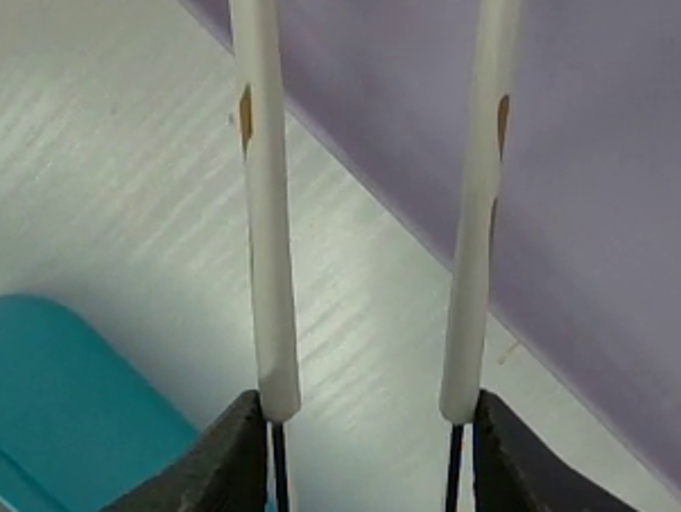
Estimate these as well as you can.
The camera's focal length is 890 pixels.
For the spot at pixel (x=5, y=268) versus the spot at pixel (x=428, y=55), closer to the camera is the spot at pixel (x=428, y=55).
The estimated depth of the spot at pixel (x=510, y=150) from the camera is 192 mm.
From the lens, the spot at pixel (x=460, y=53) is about 186 mm away.
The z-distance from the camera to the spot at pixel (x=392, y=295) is 209 mm.
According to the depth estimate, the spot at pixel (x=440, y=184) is 196 mm from the camera.
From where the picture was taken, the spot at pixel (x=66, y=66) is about 197 mm away.
